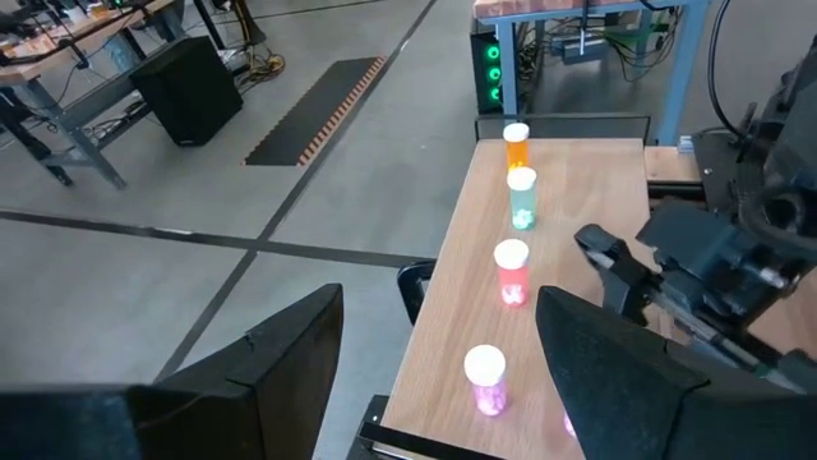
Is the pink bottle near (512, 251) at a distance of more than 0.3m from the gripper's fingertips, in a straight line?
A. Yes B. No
B
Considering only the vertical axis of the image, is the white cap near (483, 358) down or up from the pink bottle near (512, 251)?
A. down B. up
A
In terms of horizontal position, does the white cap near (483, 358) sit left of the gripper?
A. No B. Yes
A
